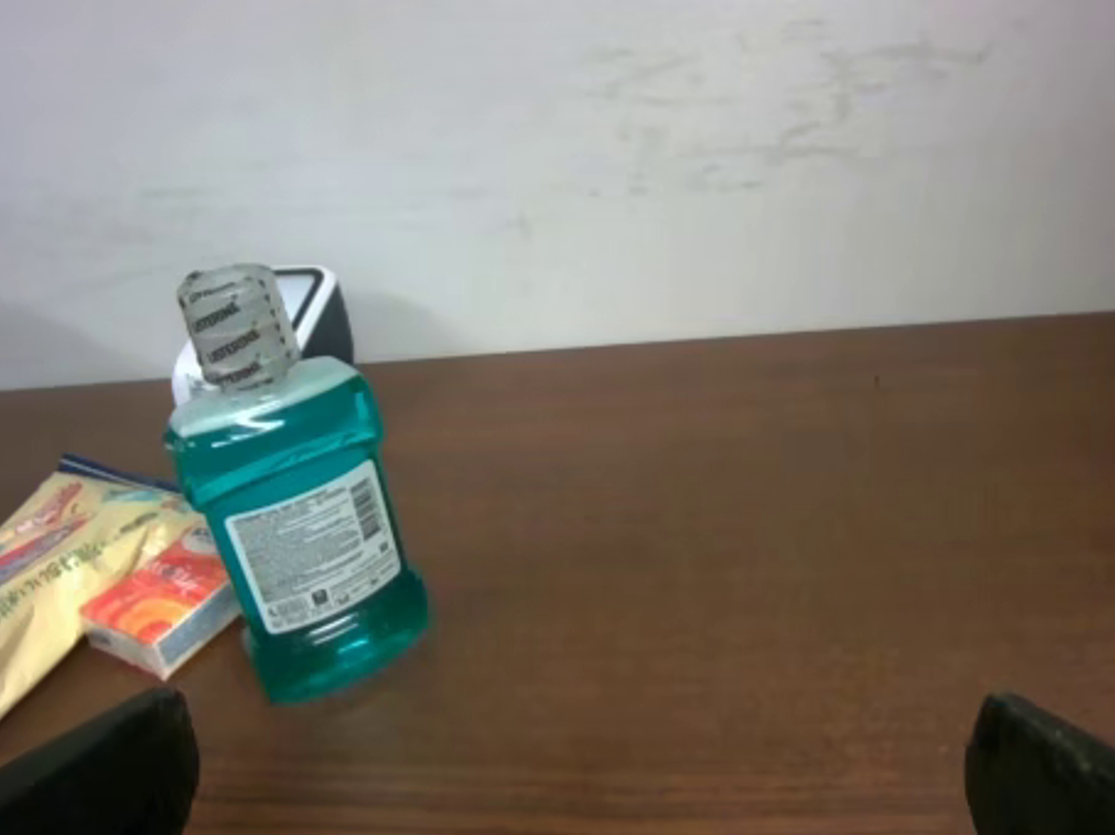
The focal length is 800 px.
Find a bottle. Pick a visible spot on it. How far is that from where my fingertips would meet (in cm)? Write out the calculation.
Where the fingertips would meet: pixel (575, 732), depth ≈ 9.5 cm
Bottle: pixel (271, 440), depth ≈ 27.9 cm
Forward = object depth − fingertip depth = 27.9 − 9.5 = 18.4 cm
Right of the fingertips ≈ -10.7 cm
Down from the fingertips ≈ -3.4 cm
Total distance = √(forward² + right² + down²) = √(18.4² + (-10.7)² + (-3.4)²) = 21.6 cm
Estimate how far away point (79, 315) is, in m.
0.646
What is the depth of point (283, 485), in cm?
28.7
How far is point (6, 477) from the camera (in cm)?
54.1
